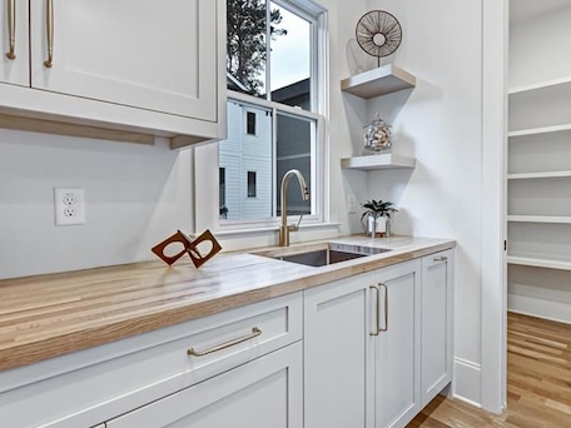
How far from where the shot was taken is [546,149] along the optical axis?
2.96m

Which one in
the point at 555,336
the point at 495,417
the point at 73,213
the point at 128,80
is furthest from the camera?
the point at 555,336

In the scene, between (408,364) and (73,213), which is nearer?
(73,213)

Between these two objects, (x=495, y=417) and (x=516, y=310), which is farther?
(x=516, y=310)

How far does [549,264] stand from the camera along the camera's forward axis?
2.79 m

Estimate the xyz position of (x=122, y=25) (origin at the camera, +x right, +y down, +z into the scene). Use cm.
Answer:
(-47, -55, 99)

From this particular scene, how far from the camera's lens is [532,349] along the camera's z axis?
256 cm

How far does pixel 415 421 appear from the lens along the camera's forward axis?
1.81m

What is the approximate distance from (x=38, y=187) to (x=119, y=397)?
0.76 meters

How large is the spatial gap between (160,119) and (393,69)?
147 cm

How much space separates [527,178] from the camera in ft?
9.74

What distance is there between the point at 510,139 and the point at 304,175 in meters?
2.33

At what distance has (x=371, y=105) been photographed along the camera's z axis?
2.40 meters

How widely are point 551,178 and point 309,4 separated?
2602 millimetres

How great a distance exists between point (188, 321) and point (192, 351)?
0.25 ft

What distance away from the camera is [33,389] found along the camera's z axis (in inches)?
25.4

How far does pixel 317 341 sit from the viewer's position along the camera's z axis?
116 centimetres

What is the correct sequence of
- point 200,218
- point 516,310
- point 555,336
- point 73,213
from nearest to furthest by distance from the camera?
point 73,213
point 200,218
point 555,336
point 516,310

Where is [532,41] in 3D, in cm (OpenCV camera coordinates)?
(234, -163, 301)

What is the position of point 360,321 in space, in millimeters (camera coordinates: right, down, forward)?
(292, 412, 1329)

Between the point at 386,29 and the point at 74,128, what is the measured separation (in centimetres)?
198

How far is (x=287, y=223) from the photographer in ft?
6.14

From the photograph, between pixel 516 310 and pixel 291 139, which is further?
pixel 516 310
